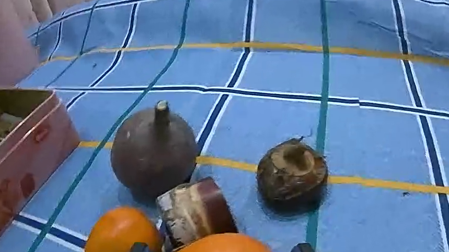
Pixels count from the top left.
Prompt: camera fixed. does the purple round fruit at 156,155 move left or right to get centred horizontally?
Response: right

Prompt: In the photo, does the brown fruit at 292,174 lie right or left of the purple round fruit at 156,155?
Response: right

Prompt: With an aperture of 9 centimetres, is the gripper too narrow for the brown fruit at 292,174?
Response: No

